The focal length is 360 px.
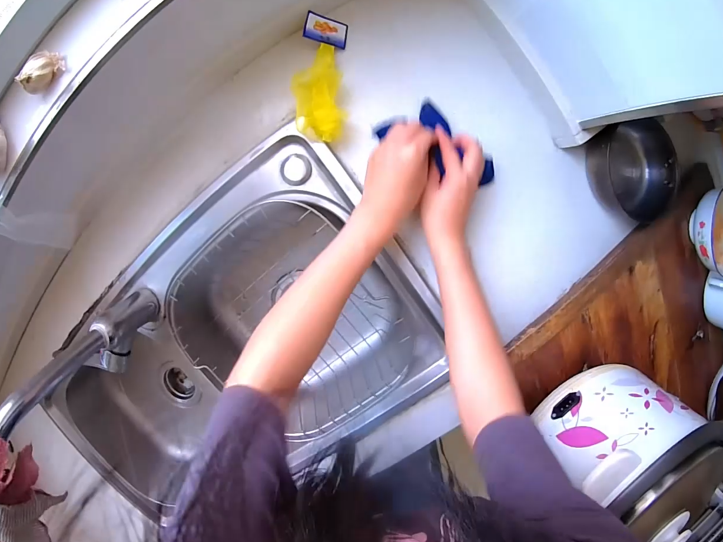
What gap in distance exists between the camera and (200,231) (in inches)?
17.07

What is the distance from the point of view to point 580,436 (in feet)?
1.026

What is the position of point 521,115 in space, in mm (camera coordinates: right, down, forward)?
(200, -204, 402)

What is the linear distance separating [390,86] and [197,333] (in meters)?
0.434

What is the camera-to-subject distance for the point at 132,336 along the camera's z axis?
406mm

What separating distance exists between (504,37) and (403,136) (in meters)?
0.221

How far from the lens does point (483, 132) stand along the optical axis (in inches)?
16.02

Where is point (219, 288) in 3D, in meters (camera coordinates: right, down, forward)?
(-0.235, 0.027, 0.566)

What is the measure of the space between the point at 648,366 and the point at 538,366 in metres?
0.237

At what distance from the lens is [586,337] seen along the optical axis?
41.7cm

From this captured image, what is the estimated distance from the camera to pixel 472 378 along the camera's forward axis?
332 mm

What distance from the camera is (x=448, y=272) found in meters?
0.372

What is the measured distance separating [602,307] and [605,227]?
12.5 centimetres

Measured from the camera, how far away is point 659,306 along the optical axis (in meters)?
0.421

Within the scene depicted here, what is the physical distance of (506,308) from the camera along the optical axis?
0.463m

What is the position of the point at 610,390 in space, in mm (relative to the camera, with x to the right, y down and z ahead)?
(294, 140, 338)

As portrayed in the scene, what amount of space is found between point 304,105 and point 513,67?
0.270 m
